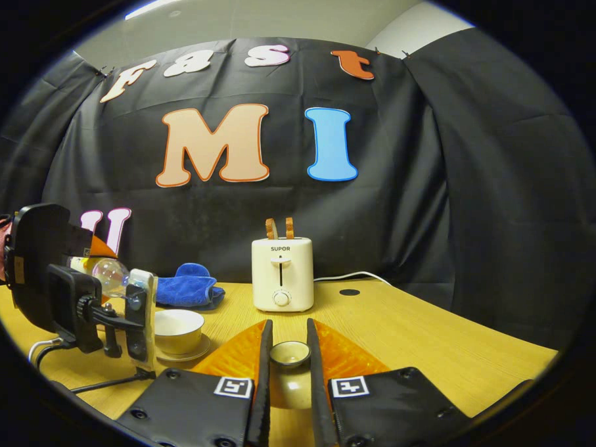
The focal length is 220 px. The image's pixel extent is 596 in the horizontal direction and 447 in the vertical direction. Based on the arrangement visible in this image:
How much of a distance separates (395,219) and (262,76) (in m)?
0.805

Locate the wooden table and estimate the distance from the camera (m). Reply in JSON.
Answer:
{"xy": [430, 344], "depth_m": 0.213}

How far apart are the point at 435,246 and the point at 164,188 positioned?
93.7cm

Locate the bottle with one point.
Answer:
(109,275)

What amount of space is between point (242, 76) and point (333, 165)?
0.579 m

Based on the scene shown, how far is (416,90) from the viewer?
66.5cm

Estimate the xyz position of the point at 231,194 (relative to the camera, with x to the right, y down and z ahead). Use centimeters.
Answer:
(-20.9, -10.6, 63.9)

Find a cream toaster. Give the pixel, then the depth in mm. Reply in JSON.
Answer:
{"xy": [282, 275], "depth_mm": 401}

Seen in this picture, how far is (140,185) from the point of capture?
23.35 inches

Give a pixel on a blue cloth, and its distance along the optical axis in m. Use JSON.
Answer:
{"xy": [186, 288], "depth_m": 0.420}

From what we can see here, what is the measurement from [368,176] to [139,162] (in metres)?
0.814

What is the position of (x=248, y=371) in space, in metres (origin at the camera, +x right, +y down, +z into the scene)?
(-0.022, 0.073, 0.070)

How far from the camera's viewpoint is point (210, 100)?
623 millimetres

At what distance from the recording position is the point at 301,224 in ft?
2.183

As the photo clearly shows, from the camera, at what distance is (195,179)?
24.42 inches

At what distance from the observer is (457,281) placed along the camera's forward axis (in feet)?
1.720

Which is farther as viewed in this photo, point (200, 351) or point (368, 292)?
point (368, 292)

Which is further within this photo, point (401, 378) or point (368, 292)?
point (368, 292)

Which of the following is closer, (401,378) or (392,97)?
(401,378)

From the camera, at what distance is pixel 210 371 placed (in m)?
0.065

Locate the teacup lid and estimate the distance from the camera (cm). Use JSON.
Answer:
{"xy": [290, 353], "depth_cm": 10.2}

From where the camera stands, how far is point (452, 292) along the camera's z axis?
537mm
